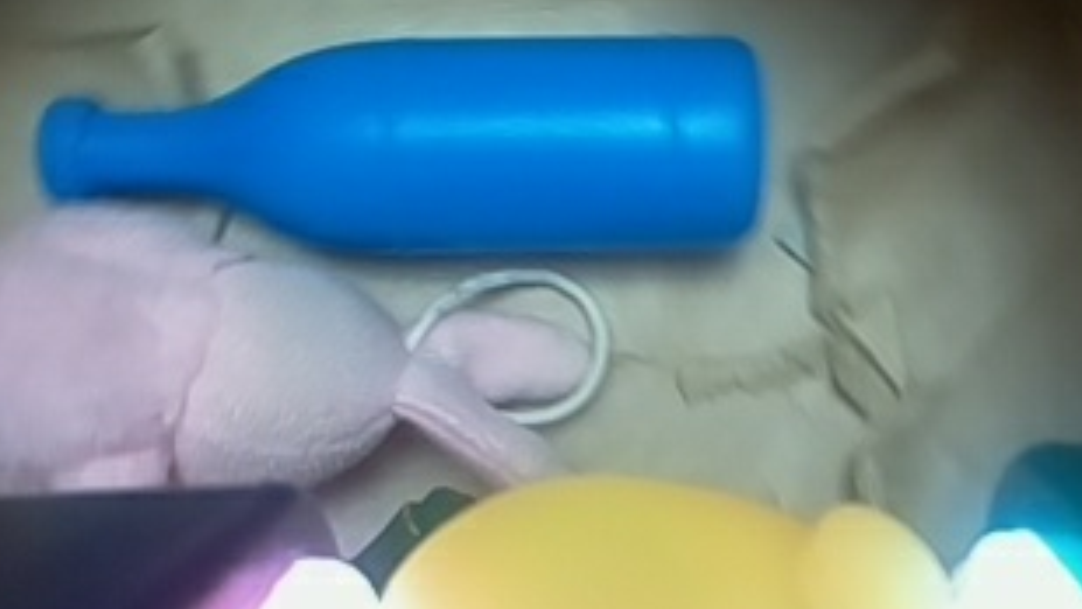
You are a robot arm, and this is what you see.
Please give distance of the pink plush toy located at (166, 365) from the blue plastic bottle located at (425, 148). Answer in a sentence.
I'd say 4.7 cm.
Tell me how wide the blue plastic bottle located at (425, 148) is. Tell me briefly.
Approximately 3.3 cm.
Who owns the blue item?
The photo can't show who owns it, so I can't tell.
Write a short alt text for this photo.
A blue bottle lies on its side above a pale pink plush item and a white ring on a creased tan surface.
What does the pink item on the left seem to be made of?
Soft, fuzzy plush fabric
